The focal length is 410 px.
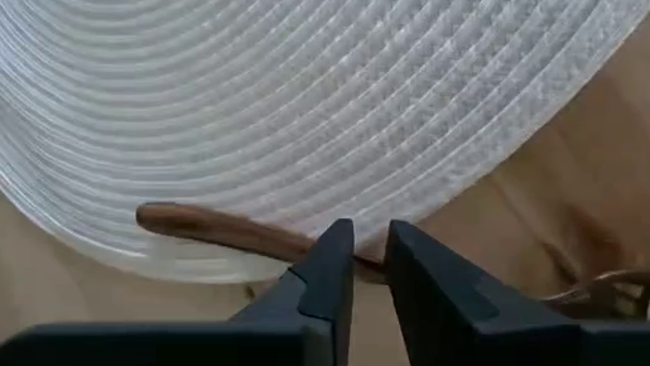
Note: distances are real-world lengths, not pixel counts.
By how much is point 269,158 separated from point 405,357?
0.07 metres

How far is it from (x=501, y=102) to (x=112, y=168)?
13.9 cm

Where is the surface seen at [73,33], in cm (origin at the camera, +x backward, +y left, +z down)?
(-15.9, 9.8, -5.8)

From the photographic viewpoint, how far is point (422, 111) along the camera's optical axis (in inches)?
4.09

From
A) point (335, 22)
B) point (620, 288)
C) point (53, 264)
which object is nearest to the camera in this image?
point (620, 288)

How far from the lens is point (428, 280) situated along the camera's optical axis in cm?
7.5

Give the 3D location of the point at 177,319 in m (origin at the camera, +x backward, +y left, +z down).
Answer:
(-0.155, 0.055, 0.051)

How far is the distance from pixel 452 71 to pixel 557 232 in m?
0.05

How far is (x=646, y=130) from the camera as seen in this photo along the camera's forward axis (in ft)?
0.28

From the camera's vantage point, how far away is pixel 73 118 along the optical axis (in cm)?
16.6

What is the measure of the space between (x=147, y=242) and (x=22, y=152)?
83 mm

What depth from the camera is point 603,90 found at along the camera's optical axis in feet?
0.28

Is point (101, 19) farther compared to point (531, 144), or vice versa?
point (101, 19)

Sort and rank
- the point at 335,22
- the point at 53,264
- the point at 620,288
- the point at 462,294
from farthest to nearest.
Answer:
the point at 53,264, the point at 335,22, the point at 620,288, the point at 462,294

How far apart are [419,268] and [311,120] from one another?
0.06 meters

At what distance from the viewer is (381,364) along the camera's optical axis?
0.395 ft

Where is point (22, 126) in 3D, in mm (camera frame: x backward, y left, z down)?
(-182, 133, -25)

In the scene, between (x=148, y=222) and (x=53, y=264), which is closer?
(x=148, y=222)

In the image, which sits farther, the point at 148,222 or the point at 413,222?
the point at 148,222

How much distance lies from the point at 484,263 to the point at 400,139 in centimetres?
3.8

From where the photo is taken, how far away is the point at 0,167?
7.64 inches

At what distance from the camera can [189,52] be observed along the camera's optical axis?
13.5cm

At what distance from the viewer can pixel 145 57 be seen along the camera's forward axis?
0.14 m
